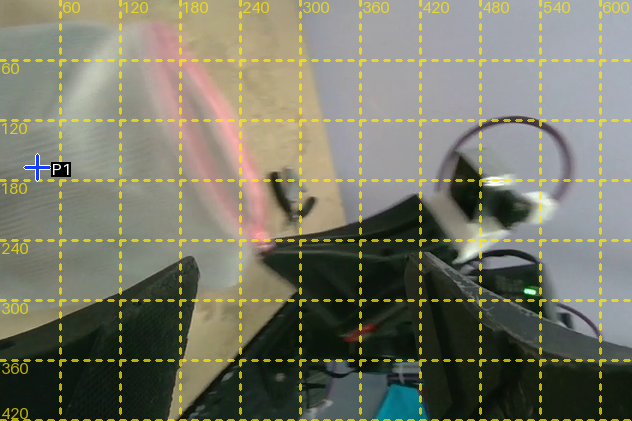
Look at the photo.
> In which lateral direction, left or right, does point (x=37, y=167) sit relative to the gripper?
left
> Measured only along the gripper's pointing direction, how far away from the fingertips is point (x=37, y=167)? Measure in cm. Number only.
3.6
